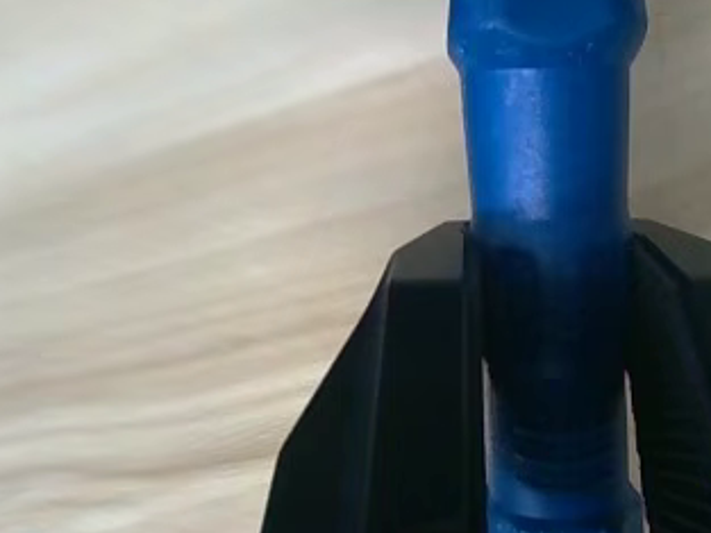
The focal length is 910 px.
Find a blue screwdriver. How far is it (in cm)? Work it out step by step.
Position in the image: (539, 182)
Endpoints: (468, 172), (624, 170)
Apparent size = √((624 − 468)² + (172 − 170)²) = 156 px
Physical size ≈ 1.6 cm
Distance = focal length × physical size / apparent size = 910 × 1.6 / 156 = 9.3 cm
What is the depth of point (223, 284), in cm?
20.1
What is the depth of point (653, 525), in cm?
8.9
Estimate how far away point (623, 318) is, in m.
0.094
